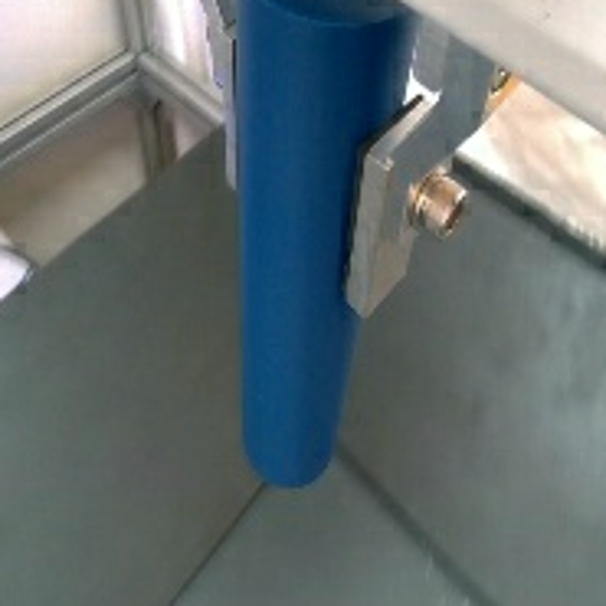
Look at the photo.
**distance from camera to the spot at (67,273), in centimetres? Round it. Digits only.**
34

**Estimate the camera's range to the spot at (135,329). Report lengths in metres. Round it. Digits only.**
0.37

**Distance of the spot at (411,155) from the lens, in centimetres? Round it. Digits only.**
12

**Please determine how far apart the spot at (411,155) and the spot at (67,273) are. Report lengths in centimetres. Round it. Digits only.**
29

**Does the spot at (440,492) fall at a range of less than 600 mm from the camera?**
Yep.

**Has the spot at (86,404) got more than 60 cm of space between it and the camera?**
Nope.

